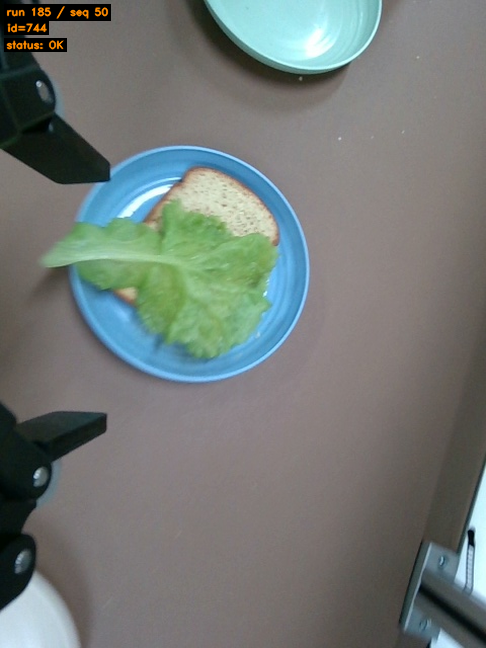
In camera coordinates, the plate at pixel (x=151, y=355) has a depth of 316mm.
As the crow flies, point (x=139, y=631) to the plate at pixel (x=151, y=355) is 217mm.
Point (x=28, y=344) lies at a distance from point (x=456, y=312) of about 416mm.
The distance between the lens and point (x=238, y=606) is 330mm.
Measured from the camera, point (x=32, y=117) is 103mm away.
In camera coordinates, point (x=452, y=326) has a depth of 418mm.
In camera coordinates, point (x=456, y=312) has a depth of 421mm.
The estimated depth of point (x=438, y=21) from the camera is 450mm.
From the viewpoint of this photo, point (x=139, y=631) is 305mm away.
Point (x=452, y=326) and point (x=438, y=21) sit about 354mm from each other.
